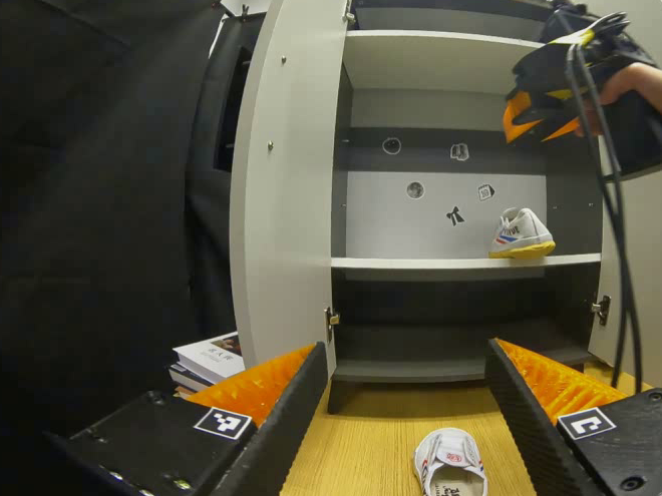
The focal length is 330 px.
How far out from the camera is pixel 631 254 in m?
0.30

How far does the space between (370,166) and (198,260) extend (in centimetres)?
68.4

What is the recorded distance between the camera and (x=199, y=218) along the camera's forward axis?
0.99m

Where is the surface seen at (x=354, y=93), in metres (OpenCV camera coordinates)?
(0.038, -0.403, 0.665)

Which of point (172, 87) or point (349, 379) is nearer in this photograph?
point (349, 379)

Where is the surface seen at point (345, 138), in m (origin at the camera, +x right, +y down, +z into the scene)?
(0.023, -0.257, 0.634)

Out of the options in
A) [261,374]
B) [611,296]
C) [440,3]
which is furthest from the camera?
[440,3]

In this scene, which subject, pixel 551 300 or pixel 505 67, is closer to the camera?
pixel 505 67

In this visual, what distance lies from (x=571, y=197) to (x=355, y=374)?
0.54 metres

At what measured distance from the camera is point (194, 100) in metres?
0.93

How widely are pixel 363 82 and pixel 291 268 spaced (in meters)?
0.54

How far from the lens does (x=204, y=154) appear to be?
0.97 m

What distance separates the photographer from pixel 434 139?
0.65 metres

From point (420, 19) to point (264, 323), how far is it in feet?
2.43

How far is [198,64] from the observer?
2.908ft

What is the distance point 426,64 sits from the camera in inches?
20.08

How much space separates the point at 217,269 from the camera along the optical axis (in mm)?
1017

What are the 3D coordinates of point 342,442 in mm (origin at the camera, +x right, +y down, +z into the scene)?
(-8, 347, 420)

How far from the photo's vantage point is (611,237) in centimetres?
35.5

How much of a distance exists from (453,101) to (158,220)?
89.2cm

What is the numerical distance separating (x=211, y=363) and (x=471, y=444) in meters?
0.45

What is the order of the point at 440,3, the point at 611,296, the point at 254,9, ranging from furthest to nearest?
the point at 254,9 → the point at 440,3 → the point at 611,296
